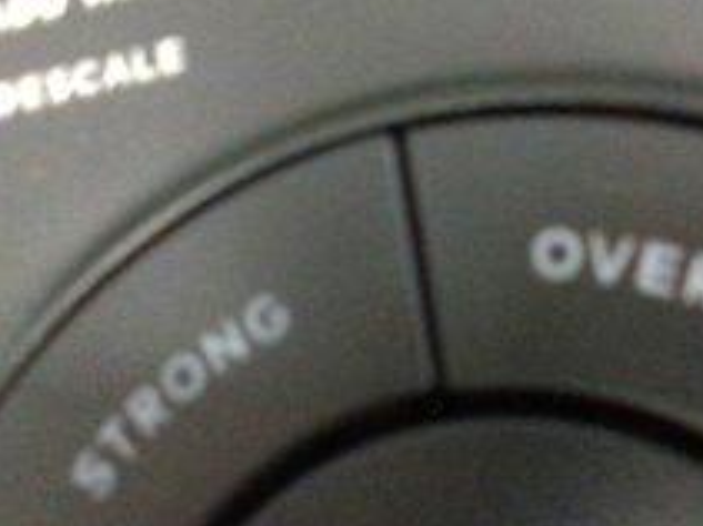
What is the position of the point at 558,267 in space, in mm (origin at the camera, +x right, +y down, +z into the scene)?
(10, 0, 47)

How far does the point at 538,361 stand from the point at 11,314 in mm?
28

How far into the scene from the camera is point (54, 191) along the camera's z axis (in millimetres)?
56

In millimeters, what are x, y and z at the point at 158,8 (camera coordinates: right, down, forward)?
(-10, -14, 55)

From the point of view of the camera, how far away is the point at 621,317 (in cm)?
4.6

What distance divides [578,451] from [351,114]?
0.020 m

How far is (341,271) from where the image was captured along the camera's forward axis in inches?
1.96

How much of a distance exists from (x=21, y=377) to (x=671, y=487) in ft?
0.109

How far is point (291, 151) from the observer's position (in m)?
0.052

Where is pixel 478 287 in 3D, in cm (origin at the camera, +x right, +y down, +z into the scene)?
(0.6, 0.1, 4.8)

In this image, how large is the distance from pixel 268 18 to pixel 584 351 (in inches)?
0.93

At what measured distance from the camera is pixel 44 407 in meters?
0.054

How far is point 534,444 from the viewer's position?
0.152 ft

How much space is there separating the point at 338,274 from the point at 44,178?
0.058 ft

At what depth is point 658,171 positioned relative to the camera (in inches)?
1.80

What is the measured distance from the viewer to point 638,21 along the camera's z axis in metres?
0.047

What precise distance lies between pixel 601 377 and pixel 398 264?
0.43 inches

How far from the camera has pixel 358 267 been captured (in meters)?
0.050
